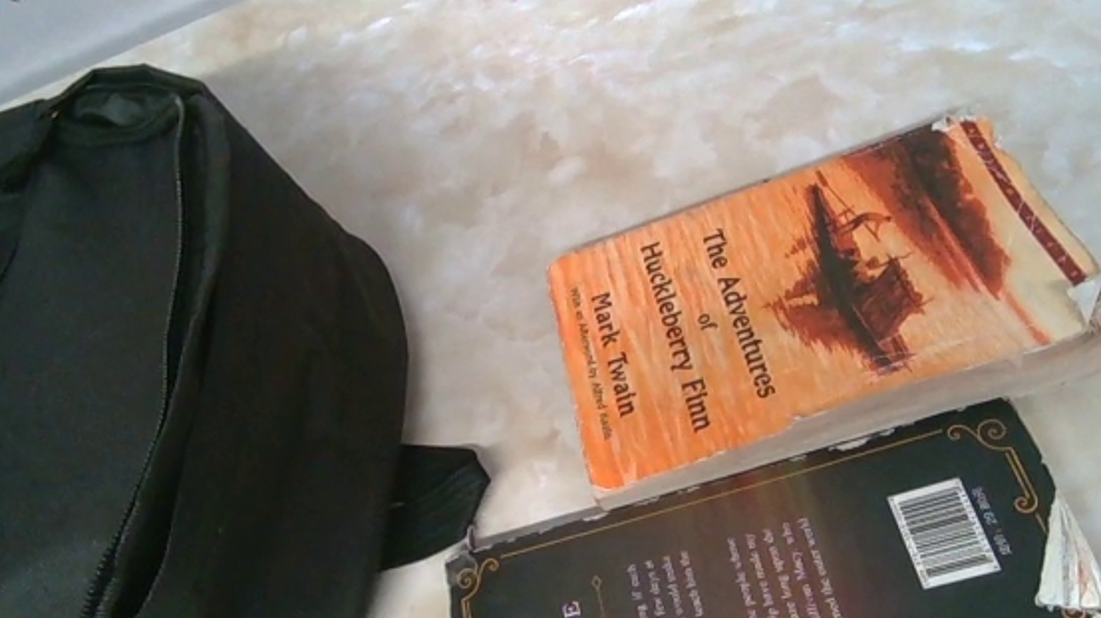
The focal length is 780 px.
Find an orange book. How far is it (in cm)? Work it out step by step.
Position in the image: (873, 291)
Edge pixels: (572, 393), (1066, 228)
Span in pixels = sqrt((1066 - 572)^2 + (393 - 228)^2) = 521 px
True span ≈ 17.3 cm
Depth = focal length * true span / span in pixels = 780 * 17.3 / 521 = 25.9 cm
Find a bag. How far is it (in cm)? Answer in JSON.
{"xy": [161, 352], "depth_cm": 24.9}
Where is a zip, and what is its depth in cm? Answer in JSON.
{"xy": [96, 595], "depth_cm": 22.3}
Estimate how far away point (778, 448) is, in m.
0.26
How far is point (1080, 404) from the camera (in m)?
0.26
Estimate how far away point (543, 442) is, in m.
0.32
